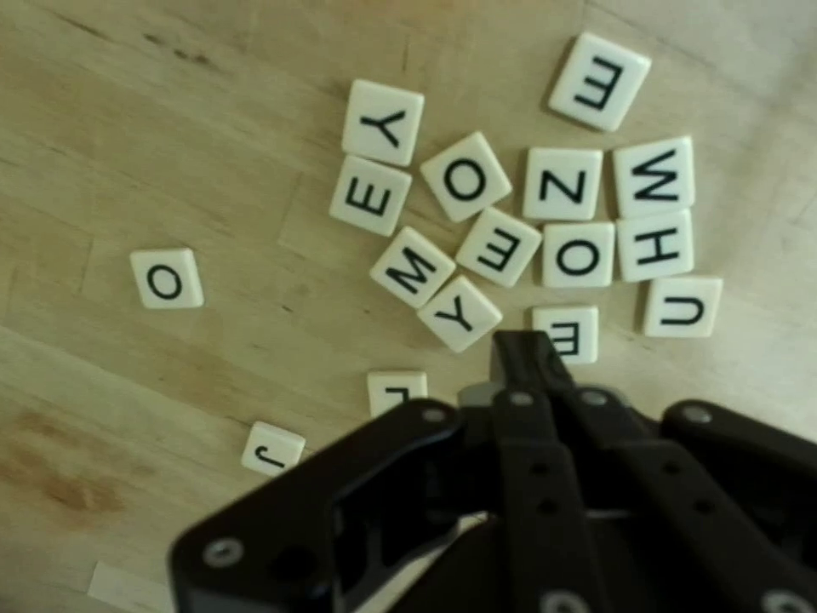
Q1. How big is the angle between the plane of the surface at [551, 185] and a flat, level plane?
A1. about 2 degrees

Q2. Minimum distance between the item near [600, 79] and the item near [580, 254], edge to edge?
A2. about 2.4 centimeters

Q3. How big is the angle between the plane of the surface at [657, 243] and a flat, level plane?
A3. about 1 degree

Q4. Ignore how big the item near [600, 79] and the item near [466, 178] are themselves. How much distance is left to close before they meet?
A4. about 1.8 centimeters

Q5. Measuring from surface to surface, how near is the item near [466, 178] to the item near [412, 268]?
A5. about 0.9 centimeters

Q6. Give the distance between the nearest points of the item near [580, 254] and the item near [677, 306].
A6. about 1.2 centimeters

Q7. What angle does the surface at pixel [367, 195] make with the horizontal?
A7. about 1 degree

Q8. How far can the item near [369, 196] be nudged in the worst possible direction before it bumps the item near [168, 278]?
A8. about 4.5 centimeters

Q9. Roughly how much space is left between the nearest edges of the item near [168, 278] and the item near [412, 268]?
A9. about 5.3 centimeters

